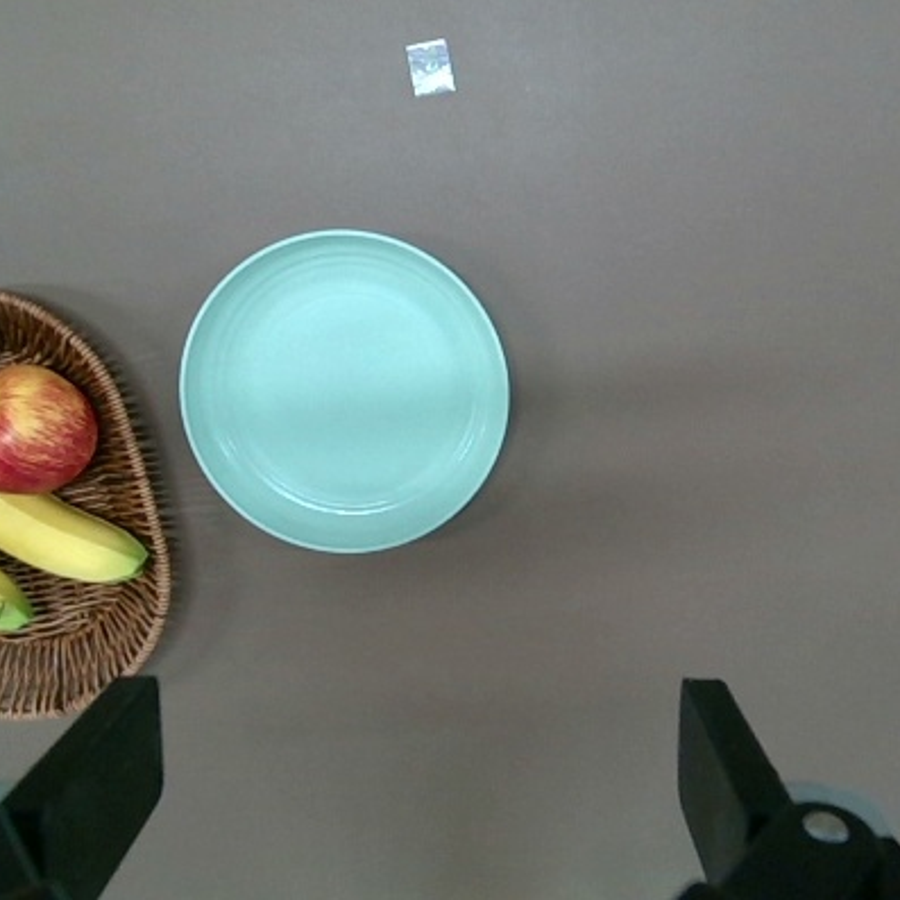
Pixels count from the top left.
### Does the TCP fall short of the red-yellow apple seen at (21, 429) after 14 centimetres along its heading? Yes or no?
yes

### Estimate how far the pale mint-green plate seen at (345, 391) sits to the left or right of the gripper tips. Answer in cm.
left 7.3

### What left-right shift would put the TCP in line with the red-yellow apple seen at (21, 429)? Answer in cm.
left 24.0

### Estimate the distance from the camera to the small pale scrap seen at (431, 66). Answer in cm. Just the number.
51.6

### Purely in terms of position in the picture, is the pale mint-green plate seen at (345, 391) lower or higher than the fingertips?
higher

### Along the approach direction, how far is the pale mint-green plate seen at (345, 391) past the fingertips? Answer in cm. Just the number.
38.4

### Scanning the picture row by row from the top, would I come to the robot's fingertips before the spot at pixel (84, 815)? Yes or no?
yes

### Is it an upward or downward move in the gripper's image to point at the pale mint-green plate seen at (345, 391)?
up

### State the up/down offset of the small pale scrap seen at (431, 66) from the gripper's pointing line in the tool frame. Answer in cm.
up 20.6

